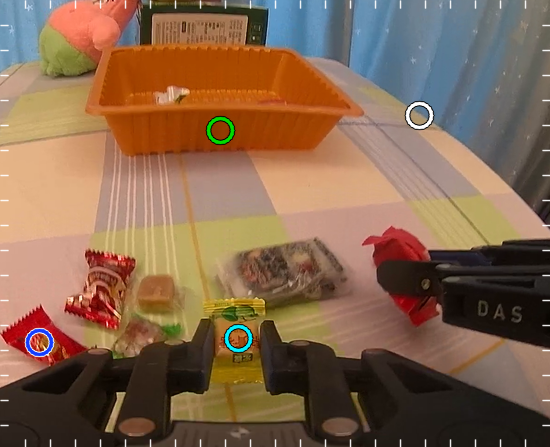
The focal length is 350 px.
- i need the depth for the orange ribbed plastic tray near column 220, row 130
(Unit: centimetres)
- The camera is 32.8 cm from the orange ribbed plastic tray near column 220, row 130.
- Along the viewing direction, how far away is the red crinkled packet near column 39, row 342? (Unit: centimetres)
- Estimated at 14.2 cm.
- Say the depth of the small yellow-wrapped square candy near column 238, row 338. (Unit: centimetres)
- It's roughly 13.8 cm from the lens.
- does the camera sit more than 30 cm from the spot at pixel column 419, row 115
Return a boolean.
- true
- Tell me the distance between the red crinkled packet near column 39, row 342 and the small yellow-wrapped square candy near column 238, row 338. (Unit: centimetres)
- Just about 10.7 cm.
